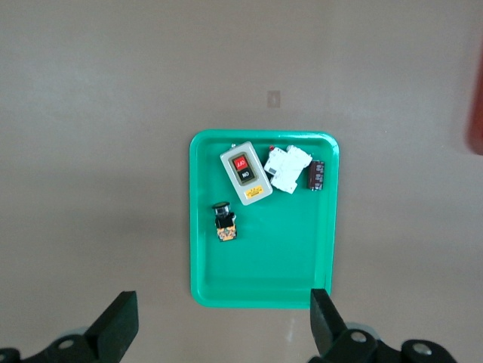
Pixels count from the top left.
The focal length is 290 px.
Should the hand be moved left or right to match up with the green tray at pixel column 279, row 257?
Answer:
Right.
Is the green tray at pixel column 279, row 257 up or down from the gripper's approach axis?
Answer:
Down.
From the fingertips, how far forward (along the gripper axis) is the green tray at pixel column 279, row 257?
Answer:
About 394 mm.
